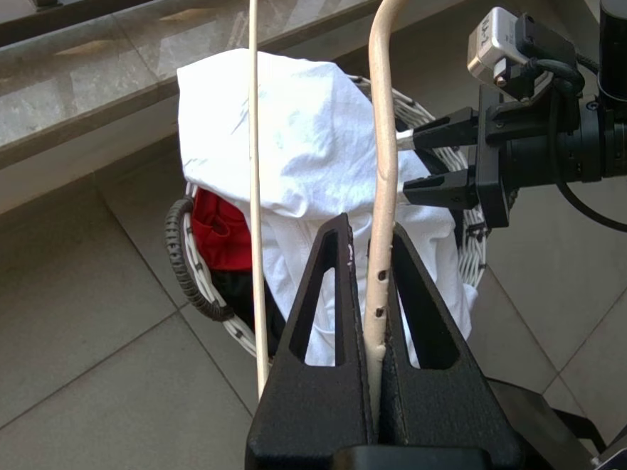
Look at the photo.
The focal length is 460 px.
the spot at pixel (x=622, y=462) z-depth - 57.1 centimeters
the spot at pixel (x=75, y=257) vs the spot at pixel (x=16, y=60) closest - The spot at pixel (x=16, y=60)
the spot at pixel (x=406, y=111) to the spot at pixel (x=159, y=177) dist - 43.1 centimeters
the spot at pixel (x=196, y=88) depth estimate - 44.2 centimeters
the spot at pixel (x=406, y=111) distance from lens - 60.0 centimeters
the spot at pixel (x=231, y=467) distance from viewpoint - 73.6 centimeters
